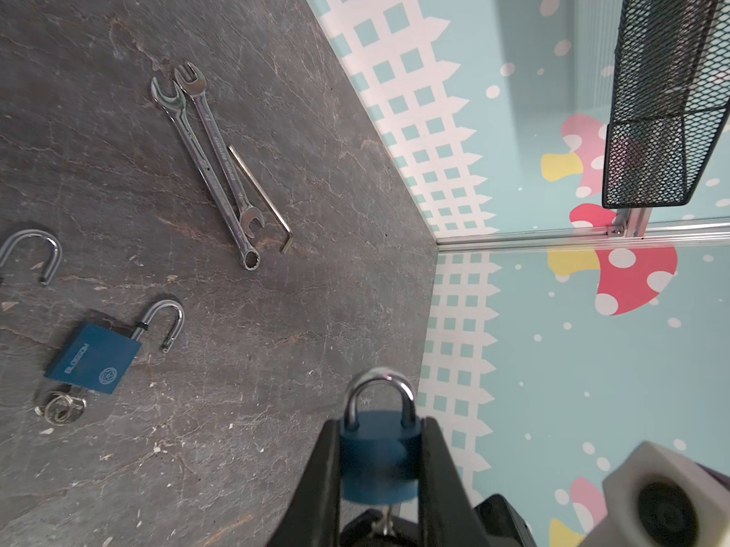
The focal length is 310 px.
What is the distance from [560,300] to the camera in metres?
0.68

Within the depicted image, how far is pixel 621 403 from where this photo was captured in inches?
21.69

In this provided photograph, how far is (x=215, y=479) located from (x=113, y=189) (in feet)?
0.81

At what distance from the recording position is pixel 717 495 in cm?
9.3

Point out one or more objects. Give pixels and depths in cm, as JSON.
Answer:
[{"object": "hex key", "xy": [263, 194], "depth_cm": 33.2}, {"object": "small blue padlock", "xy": [379, 456], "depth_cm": 8.0}]

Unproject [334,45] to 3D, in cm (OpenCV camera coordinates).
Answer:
(-4.8, -34.0, 47.8)

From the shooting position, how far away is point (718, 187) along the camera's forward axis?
520mm

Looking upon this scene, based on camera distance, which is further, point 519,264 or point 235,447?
point 519,264

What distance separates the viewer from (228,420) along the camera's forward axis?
0.30m

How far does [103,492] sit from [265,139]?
313 millimetres

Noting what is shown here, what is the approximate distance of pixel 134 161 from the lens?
23.6 centimetres

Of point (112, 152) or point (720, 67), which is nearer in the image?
point (112, 152)

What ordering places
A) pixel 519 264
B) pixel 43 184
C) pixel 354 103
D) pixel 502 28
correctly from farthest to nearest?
pixel 519 264, pixel 354 103, pixel 502 28, pixel 43 184

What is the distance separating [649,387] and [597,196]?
0.35 meters

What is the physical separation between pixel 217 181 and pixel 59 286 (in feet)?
0.44

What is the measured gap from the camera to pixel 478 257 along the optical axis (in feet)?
2.70

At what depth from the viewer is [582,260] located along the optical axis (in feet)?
2.26

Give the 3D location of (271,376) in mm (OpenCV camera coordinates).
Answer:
(-103, 107, 347)
